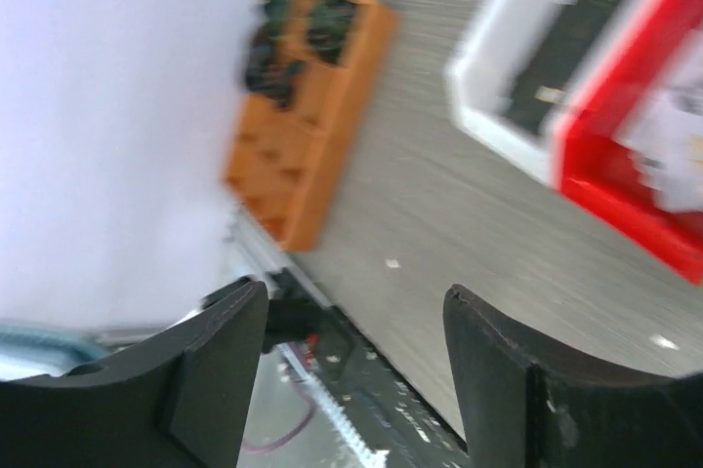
[request] Compute the lateral displacement of the red plastic bin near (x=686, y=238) from the center of the fingertips. Reply in plain English.
[reply] Taken left-right from the claw, the red plastic bin is located 21.1 centimeters to the right.
[request] What's the distance to the red plastic bin from the camera position? Reply in plain English.
[reply] Relative to the camera, the red plastic bin sits at a depth of 26.6 centimeters.
